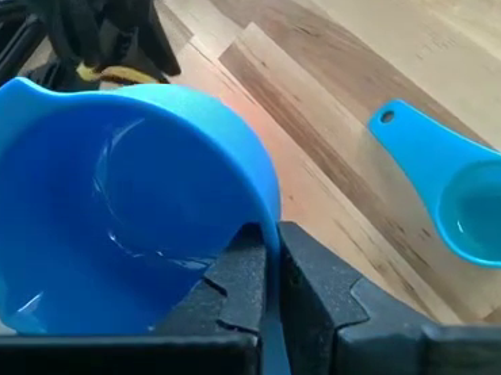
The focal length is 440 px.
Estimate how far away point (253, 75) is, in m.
0.370
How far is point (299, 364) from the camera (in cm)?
7.9
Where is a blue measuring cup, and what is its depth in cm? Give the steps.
Pixel: (486, 192)
Edge pixels: (444, 239), (485, 148)
Size in pixels = sqrt((485 - 444)^2 + (239 - 148)^2) = 100 px
Physical size: about 5.7 cm
Depth = focal length * physical size / size in pixels = 440 * 5.7 / 100 = 25.1 cm
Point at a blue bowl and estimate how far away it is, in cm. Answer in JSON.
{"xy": [126, 180], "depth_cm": 13.9}
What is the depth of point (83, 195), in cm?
13.6
